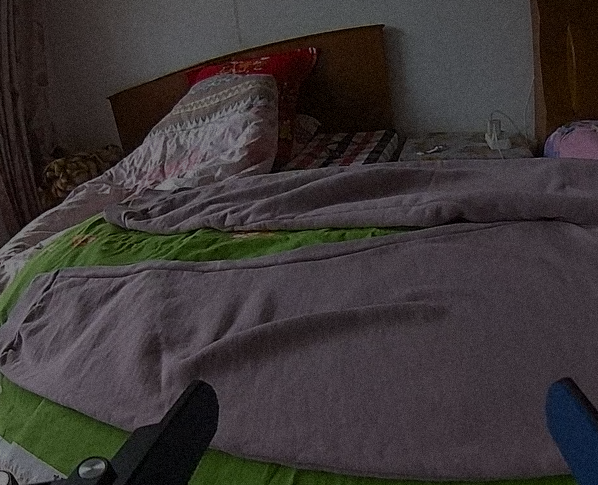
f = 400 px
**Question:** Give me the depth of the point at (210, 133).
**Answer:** 4.4 feet

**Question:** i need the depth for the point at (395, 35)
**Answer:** 4.8 feet

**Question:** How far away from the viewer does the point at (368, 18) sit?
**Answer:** 4.8 feet

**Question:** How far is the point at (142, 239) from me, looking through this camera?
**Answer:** 1.7 feet

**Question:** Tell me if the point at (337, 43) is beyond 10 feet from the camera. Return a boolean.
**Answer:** false

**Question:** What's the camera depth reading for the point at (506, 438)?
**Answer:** 0.5 feet

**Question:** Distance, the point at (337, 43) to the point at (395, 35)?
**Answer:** 0.8 feet

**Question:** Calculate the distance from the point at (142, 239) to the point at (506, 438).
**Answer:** 1.6 feet

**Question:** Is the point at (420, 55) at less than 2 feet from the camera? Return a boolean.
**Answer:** false

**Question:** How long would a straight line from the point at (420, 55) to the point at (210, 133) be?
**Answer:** 2.9 feet

